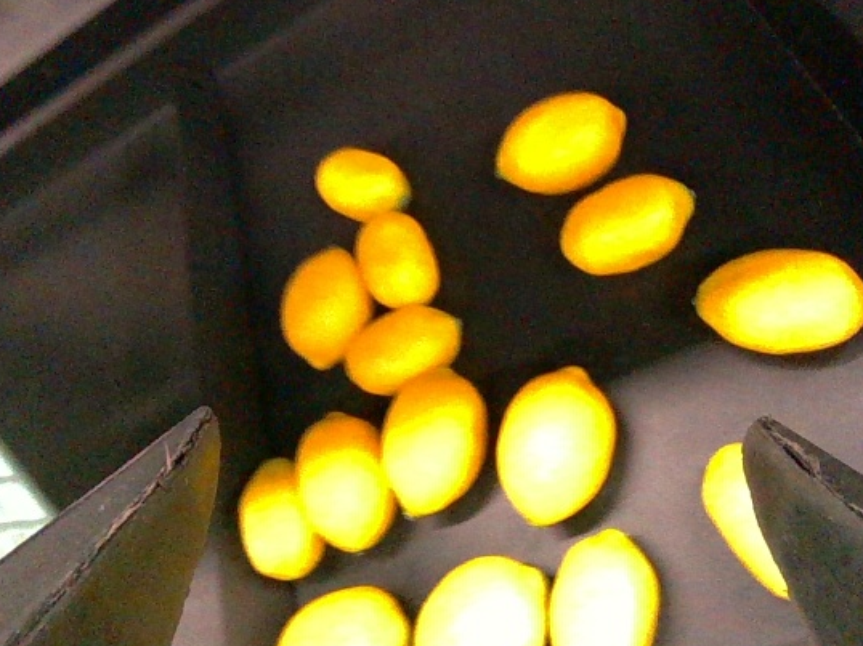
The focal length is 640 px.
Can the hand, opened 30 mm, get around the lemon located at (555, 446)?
no
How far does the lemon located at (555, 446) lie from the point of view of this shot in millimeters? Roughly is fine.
about 357 mm
